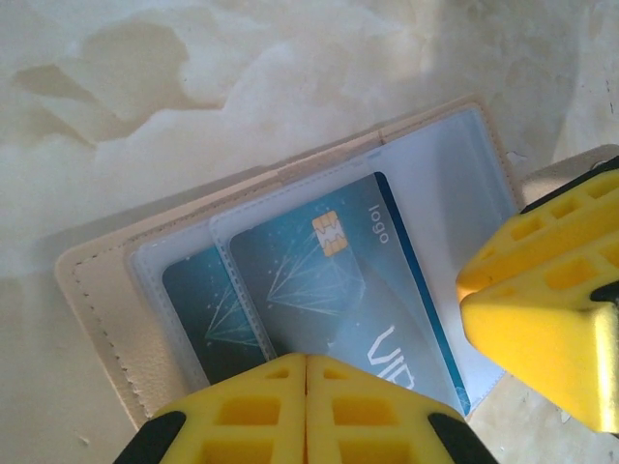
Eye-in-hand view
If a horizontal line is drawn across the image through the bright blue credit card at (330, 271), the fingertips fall below it.
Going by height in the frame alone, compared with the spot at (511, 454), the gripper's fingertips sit higher.
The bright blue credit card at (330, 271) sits 1.1 in from the gripper's fingertips.
